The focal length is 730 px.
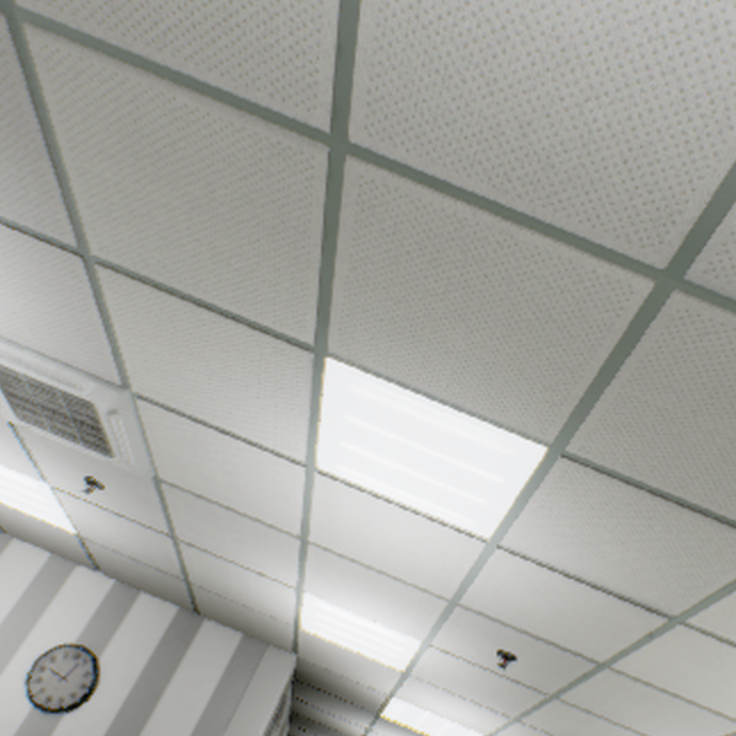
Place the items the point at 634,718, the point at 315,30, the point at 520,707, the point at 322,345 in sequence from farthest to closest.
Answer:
the point at 520,707, the point at 634,718, the point at 322,345, the point at 315,30

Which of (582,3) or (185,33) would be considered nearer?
(582,3)

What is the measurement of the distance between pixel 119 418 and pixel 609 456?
2.63 m

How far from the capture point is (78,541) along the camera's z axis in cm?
664

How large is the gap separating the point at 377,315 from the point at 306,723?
8757mm

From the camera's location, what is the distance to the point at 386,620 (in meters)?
5.17

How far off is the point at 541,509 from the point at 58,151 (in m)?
2.31

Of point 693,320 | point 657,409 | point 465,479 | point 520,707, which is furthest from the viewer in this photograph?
point 520,707

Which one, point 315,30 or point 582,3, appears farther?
point 315,30

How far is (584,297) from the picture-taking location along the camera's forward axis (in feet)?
6.98

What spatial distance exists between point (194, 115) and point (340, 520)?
2480 mm

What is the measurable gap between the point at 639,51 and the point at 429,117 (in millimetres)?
555

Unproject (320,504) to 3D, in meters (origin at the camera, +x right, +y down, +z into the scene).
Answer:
(-0.24, 0.76, 4.05)

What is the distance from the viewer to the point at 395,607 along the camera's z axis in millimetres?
4879

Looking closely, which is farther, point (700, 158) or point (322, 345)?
point (322, 345)

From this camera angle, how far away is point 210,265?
2781 mm

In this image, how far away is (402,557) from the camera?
13.7ft

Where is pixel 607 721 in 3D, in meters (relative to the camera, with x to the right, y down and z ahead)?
(1.76, 2.59, 5.04)

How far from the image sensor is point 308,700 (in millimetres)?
8490

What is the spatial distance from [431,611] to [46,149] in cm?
343

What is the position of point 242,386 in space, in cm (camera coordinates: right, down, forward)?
(-54, 9, 338)

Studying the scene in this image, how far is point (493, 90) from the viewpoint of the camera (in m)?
1.76

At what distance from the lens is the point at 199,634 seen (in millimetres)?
7071
